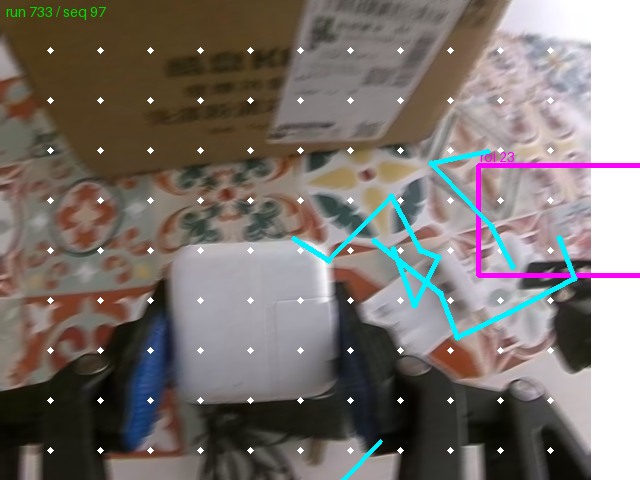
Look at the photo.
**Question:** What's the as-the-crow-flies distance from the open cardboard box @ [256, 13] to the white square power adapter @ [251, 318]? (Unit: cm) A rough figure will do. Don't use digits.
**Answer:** eleven centimetres

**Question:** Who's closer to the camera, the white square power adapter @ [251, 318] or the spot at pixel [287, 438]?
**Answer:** the white square power adapter @ [251, 318]

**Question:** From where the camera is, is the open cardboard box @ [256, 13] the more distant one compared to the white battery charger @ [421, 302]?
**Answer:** no

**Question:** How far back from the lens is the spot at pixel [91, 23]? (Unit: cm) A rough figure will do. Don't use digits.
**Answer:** twelve centimetres

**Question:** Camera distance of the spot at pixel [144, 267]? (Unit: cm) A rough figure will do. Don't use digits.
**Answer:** twenty-two centimetres

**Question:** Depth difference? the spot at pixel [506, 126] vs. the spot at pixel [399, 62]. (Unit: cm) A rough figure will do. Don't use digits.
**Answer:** eleven centimetres

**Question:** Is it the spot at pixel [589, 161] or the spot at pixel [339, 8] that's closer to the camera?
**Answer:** the spot at pixel [339, 8]

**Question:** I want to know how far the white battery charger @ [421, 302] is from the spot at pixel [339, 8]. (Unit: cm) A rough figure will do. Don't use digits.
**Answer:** sixteen centimetres

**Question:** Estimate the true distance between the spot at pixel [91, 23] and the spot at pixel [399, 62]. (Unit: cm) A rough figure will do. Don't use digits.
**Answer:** fourteen centimetres

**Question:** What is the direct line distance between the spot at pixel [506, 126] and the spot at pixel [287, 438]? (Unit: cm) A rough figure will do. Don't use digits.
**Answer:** twenty-eight centimetres

